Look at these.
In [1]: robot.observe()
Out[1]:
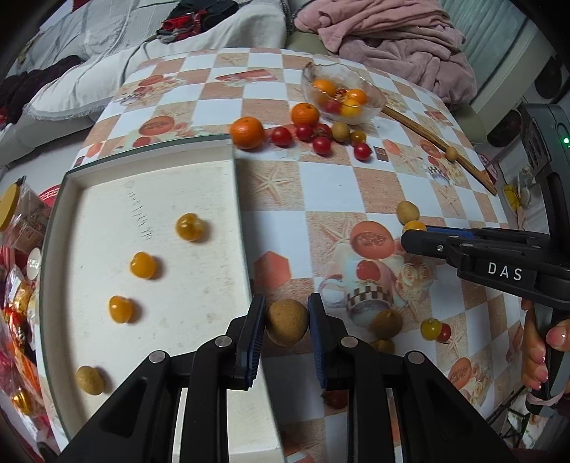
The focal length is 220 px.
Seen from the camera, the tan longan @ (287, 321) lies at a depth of 10.4 centimetres.
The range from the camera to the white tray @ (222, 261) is 17.5 centimetres.
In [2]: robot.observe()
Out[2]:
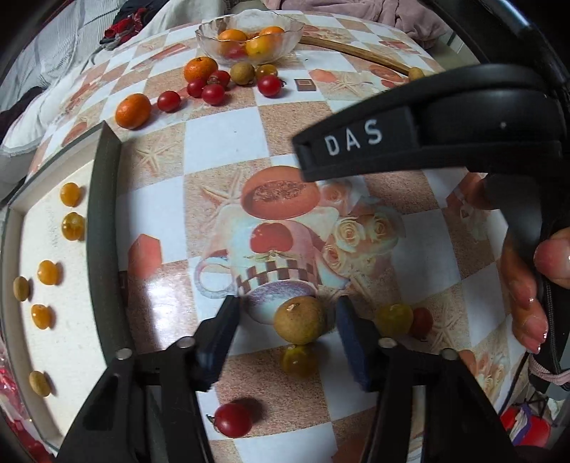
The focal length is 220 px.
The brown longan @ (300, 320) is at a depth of 10.4 centimetres.
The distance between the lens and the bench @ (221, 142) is 15.5 centimetres.
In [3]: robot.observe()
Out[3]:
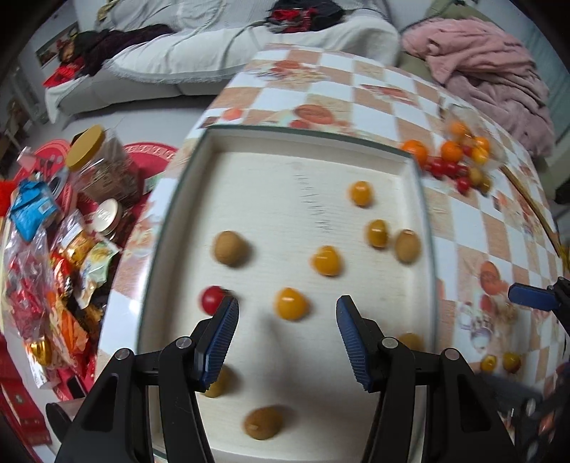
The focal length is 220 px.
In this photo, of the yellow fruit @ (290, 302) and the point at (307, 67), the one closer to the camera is the yellow fruit @ (290, 302).
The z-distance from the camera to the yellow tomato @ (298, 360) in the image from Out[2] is 10.3 centimetres.
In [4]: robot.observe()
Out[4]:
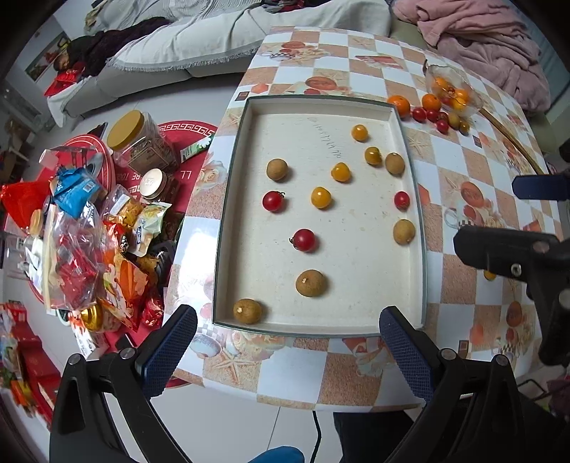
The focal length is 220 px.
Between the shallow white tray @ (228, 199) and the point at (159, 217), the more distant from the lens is the point at (159, 217).
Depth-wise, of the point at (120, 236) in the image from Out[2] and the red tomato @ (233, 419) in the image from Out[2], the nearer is the red tomato @ (233, 419) in the image from Out[2].
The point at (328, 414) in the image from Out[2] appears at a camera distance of 10.8 centimetres.
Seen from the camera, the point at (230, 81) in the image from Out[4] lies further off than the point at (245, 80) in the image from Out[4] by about 72.3 centimetres.
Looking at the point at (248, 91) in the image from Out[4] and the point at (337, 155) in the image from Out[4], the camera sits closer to the point at (337, 155) in the image from Out[4].
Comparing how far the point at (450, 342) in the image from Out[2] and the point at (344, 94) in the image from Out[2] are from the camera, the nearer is the point at (450, 342) in the image from Out[2].
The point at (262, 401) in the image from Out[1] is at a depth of 13.9 centimetres.
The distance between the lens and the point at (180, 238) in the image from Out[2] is 13.3 centimetres.
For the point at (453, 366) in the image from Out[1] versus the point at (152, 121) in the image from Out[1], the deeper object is the point at (152, 121) in the image from Out[1].
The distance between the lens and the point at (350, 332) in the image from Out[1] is 17.3 centimetres.
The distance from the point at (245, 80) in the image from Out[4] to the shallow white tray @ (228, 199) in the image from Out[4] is 26.6 centimetres.
